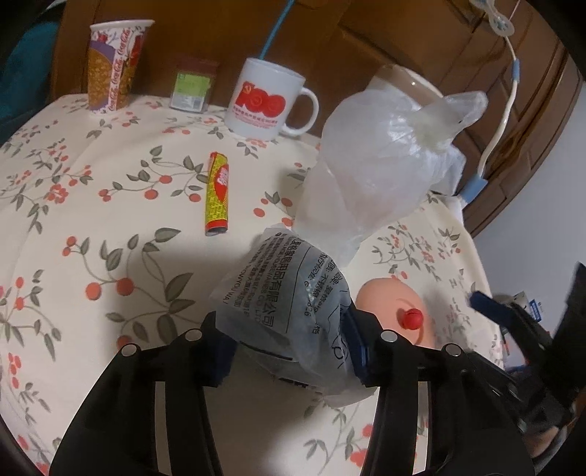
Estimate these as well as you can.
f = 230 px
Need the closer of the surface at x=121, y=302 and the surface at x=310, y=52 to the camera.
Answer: That would be the surface at x=121, y=302.
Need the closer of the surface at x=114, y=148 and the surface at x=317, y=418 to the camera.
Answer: That would be the surface at x=317, y=418.
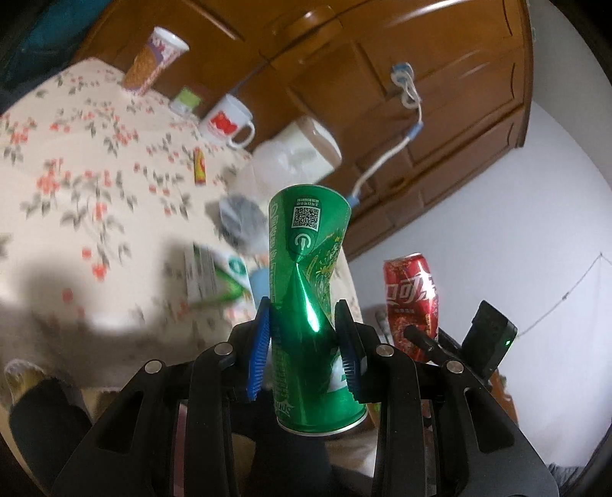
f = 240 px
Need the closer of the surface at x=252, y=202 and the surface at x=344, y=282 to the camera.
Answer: That would be the surface at x=252, y=202.
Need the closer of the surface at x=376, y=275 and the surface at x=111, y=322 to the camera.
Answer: That would be the surface at x=111, y=322.
